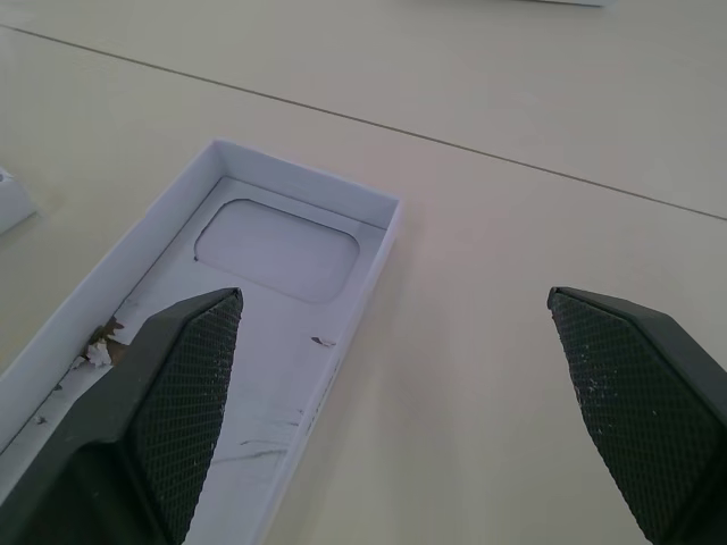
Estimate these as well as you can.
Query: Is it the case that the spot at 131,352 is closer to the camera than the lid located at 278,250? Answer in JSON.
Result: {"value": true}
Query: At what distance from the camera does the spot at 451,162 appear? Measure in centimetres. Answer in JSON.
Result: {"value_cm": 26.3}
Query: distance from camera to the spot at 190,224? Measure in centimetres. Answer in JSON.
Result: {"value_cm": 22.7}
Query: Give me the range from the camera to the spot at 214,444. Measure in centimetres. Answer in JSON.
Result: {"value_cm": 8.4}
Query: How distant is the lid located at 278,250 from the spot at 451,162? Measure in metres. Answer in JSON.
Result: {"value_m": 0.115}
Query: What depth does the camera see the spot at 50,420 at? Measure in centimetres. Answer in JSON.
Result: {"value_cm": 16.9}
